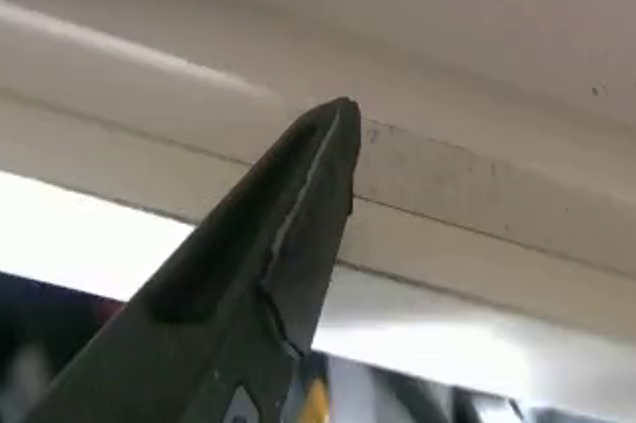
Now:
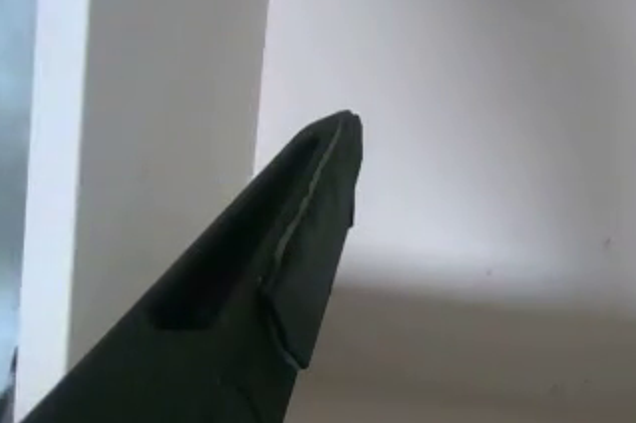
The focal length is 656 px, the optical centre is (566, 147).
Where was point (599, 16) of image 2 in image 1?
out of view
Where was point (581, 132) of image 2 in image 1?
[600, 24]
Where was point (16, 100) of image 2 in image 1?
out of view
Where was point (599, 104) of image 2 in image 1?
out of view
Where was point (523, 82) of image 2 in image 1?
out of view
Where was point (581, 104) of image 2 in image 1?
out of view
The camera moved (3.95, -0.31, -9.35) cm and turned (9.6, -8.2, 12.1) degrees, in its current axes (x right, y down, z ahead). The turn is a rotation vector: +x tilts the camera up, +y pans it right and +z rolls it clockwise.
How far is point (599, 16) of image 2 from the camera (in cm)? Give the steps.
Match in image 1: out of view, so can't triangulate
Depth ≈ 36.4 cm
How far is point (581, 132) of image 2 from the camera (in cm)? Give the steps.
Match in image 1: (600, 24)
Lens distortion: small
Corrected for the turn = (600, 24) rotated by (-9.6, 8.2, -12.1) degrees = (678, 119)
Disparity in x = 678 - 581 = 97 px
Pixels from centre = 678 - 566 = 112 px
Depth = (focal length * move right - pixels from centre * move ahead) / disparity = (656 * 3.95 - 112 * (-9.35)) / 97 = (2591.2 - (-1047.2)) / 97 = 3638.4 / 97 = 37.5 cm
